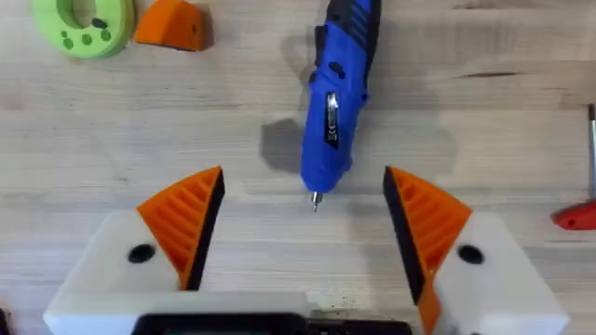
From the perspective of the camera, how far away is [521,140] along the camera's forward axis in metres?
0.337

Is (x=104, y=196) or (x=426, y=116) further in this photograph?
(x=104, y=196)

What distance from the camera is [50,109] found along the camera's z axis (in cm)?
35.3

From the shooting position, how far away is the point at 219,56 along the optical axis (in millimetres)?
331

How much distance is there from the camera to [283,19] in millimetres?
319

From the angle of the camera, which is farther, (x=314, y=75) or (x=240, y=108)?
(x=240, y=108)

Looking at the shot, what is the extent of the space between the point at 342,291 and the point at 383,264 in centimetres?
5.7

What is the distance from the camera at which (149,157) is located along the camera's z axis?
1.187ft

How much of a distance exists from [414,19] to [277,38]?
0.420 feet

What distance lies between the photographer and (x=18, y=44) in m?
0.338

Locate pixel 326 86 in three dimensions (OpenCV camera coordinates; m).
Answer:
(0.021, -0.066, 0.294)

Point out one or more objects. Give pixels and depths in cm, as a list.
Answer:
- screwdriver (337,93): 29.3 cm

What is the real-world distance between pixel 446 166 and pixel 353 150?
3.80 inches

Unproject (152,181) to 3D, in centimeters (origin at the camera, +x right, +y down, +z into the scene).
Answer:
(-16.2, 2.1, 36.9)

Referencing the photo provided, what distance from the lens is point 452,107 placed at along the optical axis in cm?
33.3

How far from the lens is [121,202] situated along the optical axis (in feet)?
1.239

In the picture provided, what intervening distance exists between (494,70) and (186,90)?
298mm

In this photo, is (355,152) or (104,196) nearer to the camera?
(355,152)
